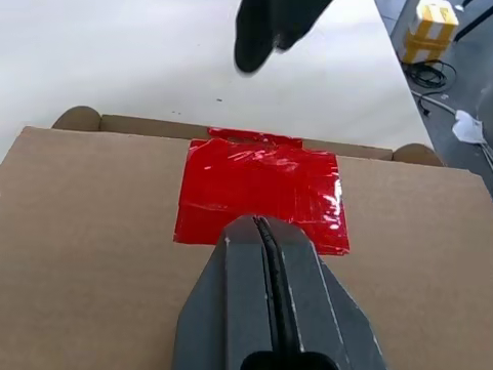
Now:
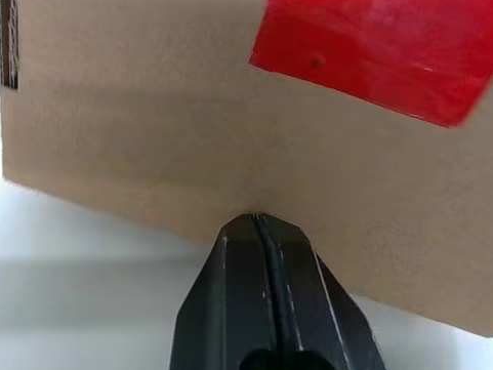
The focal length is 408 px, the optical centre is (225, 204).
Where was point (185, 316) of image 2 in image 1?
on the gripper
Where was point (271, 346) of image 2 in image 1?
on the gripper
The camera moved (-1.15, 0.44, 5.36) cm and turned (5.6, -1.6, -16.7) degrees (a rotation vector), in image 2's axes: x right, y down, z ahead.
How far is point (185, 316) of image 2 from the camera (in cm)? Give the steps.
In image 1: it moves with the camera, so can't triangulate
Depth ≈ 6.6 cm
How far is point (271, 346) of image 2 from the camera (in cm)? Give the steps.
In image 1: it moves with the camera, so can't triangulate
Depth ≈ 5.8 cm
